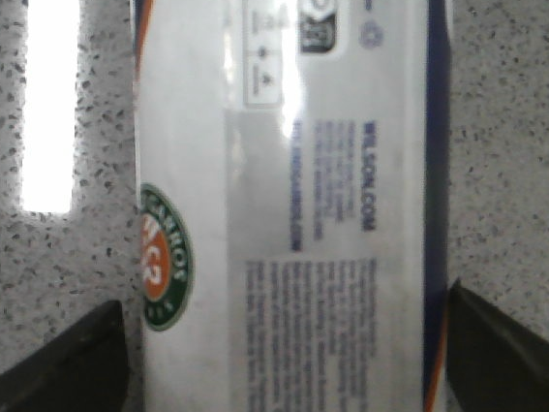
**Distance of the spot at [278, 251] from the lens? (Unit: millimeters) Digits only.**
78

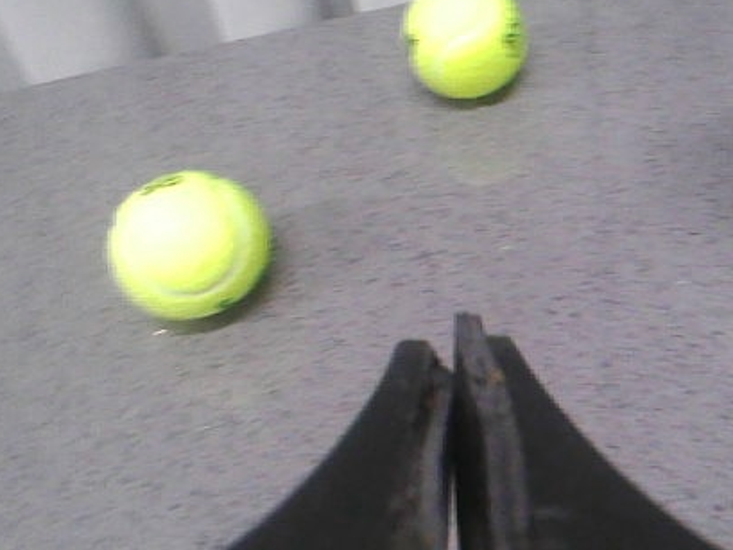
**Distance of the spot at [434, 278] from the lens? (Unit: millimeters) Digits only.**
403

